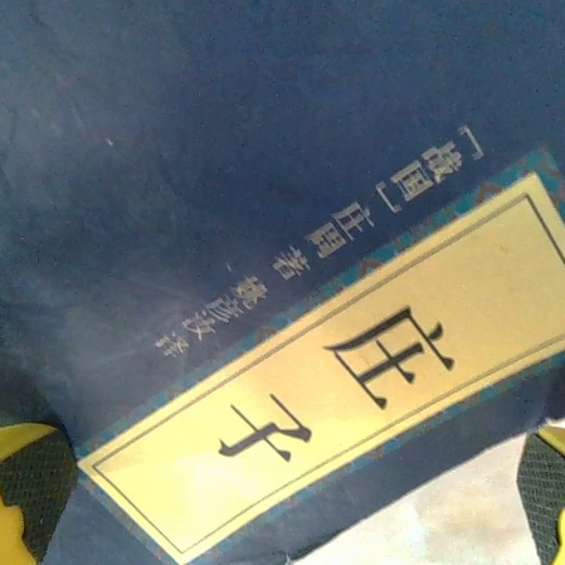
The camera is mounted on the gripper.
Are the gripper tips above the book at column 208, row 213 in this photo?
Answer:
No.
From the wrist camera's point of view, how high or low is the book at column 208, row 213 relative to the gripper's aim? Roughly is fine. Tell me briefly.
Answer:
2 inches up.
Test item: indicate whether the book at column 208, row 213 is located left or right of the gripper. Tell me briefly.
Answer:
Confirmed: left.
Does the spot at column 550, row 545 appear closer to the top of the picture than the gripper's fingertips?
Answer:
No.
